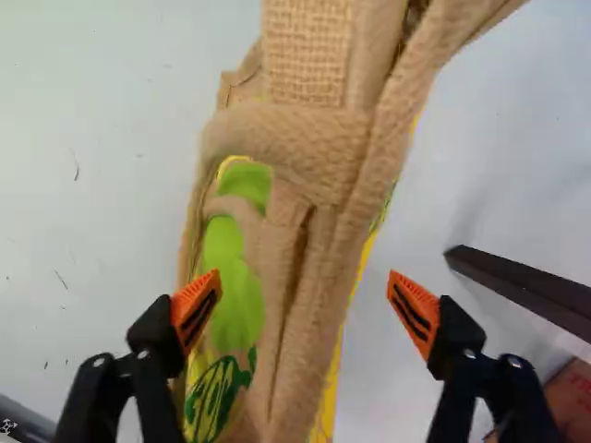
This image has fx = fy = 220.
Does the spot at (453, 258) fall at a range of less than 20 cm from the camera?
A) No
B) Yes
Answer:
A
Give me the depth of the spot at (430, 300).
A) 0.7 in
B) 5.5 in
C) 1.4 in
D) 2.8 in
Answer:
B
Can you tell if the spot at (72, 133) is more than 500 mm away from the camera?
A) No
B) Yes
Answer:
A
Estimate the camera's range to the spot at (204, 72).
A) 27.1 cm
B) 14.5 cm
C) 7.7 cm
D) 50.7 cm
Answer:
A
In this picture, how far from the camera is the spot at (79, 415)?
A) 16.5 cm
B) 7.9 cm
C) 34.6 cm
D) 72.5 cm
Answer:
B
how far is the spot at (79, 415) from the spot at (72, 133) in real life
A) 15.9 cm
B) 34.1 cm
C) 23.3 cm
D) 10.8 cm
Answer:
B
